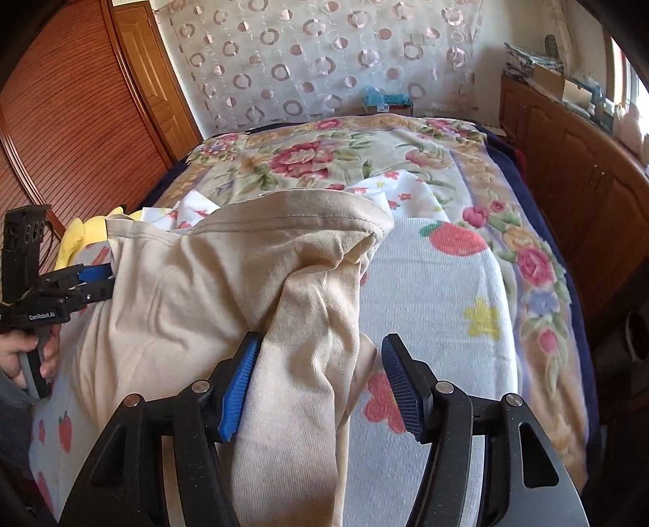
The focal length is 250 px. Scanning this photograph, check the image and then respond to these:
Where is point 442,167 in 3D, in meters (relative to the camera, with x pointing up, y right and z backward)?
(0.370, 0.409, -0.727)

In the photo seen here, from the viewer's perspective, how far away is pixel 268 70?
1.250 meters

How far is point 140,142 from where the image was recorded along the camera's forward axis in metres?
0.759

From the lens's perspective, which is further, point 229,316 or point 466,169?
point 466,169

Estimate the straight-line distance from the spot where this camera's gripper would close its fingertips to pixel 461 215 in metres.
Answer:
0.624

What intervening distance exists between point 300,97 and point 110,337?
5.990ft

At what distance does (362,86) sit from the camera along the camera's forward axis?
130.3 cm

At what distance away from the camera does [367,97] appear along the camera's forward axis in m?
1.331

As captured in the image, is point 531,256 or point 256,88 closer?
point 531,256

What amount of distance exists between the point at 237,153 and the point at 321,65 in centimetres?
91.2

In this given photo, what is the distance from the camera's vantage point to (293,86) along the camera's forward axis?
53.33 inches

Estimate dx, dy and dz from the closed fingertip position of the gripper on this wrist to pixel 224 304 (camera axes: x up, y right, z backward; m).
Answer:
(0.021, -0.056, -0.004)

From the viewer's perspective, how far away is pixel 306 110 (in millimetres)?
1505

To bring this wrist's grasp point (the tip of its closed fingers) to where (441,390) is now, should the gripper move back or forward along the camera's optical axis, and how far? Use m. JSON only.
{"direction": "back", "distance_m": 0.059}

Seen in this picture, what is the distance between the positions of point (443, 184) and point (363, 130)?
1.619ft

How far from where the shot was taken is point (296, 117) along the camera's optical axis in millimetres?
1557

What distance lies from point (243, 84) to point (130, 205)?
123.0 centimetres

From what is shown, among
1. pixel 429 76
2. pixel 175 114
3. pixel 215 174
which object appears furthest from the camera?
pixel 175 114

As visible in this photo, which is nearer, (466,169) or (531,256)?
(531,256)

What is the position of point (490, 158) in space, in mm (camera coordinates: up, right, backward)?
(456, 647, -731)

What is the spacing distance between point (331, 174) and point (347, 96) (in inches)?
42.48

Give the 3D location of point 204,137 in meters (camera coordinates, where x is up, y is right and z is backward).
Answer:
(1.174, -1.002, -1.715)

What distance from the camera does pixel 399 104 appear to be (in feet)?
4.117

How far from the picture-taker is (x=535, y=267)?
1.507ft

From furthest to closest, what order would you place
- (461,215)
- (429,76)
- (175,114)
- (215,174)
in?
(175,114), (429,76), (215,174), (461,215)

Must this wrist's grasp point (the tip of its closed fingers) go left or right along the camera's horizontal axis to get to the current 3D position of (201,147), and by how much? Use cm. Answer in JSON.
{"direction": "left", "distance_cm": 63.4}

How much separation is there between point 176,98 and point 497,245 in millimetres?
2144
